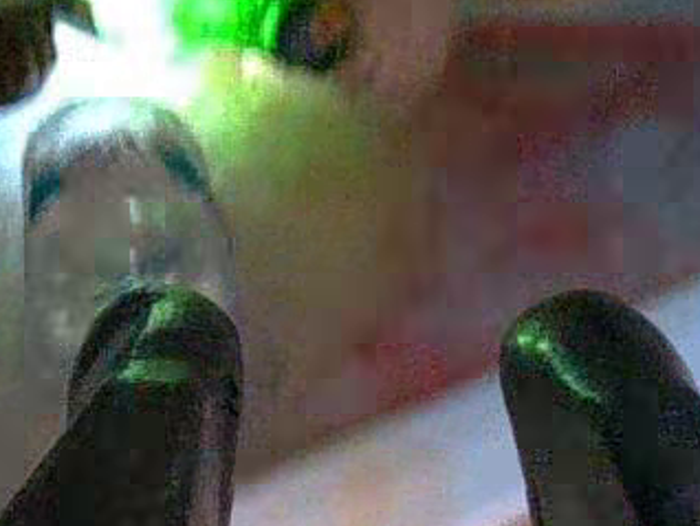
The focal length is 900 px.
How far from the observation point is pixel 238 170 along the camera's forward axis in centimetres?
30.6

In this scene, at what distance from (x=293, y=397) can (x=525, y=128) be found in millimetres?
149

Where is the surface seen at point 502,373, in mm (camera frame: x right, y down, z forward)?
(18, 13, 104)

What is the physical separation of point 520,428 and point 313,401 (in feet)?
0.382

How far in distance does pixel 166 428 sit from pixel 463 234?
0.665 ft

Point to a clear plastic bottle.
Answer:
[119, 210]

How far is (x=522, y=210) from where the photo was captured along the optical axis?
0.900 ft

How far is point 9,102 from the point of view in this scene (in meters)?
0.367

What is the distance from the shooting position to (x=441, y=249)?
0.852ft

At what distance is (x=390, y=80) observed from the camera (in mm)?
345

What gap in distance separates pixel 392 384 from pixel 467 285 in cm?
4.3

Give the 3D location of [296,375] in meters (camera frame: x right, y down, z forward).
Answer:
(-0.013, 0.028, 0.219)

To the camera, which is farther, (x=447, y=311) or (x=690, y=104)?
(x=690, y=104)

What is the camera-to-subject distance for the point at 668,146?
0.976 ft

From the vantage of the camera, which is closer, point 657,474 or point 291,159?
point 657,474

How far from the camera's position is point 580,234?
0.853 feet

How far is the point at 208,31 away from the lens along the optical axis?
1.196 feet

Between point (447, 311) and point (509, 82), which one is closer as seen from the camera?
point (447, 311)
